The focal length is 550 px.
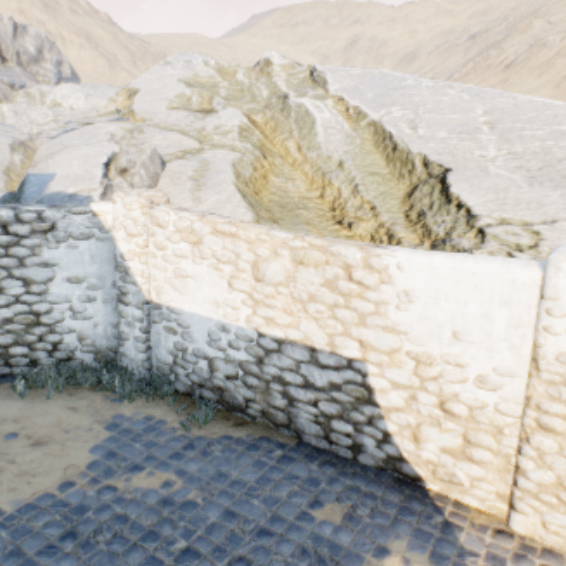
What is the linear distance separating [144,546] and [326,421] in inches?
111

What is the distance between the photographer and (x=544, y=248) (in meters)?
8.06

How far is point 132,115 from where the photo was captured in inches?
662

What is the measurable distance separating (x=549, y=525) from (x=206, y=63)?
17.9m

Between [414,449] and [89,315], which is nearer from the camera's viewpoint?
[414,449]

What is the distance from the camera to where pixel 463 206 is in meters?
9.26

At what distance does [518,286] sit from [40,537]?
19.2 ft

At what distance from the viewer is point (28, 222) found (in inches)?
350

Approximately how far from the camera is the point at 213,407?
8.89 m

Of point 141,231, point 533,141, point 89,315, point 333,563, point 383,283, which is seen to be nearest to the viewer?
point 333,563

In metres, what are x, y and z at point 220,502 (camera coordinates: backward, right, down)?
(-6.86, -0.76, 2.61)

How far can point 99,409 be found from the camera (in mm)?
8706

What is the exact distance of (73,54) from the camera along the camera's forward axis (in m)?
61.6

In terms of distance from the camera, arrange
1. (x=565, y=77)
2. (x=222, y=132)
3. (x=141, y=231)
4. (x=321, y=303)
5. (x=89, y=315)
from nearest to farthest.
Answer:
(x=321, y=303) < (x=141, y=231) < (x=89, y=315) < (x=222, y=132) < (x=565, y=77)

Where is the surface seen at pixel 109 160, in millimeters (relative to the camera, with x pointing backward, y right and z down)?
(-10458, -3365, -2404)

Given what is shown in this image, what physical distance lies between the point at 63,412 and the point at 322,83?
10983 mm

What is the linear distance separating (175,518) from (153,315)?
11.5 feet

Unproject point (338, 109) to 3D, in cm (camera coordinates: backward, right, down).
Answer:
(-1334, 134, -428)

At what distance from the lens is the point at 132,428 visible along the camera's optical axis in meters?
8.26

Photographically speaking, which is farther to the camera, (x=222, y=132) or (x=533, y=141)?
(x=222, y=132)

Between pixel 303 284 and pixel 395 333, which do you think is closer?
pixel 395 333

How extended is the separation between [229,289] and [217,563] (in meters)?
3.56

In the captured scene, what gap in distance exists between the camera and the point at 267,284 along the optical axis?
25.6 ft
